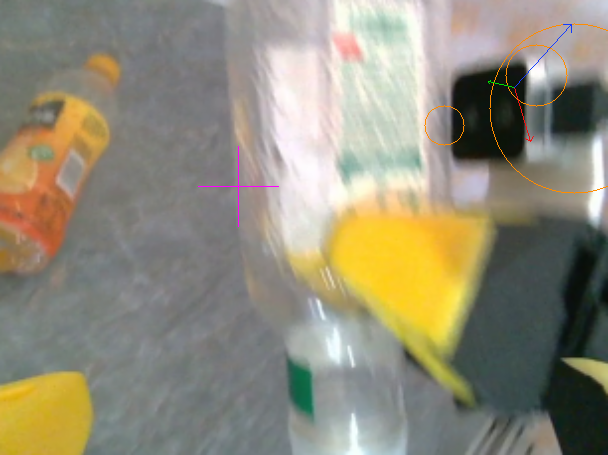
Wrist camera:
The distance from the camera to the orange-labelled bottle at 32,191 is 30.2 cm.
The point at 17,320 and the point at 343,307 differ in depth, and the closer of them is the point at 343,307.
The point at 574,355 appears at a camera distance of 13.4 cm.
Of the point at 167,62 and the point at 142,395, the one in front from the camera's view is the point at 142,395.
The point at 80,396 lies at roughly 9.4 cm from the camera.
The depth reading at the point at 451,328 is 10.8 cm.
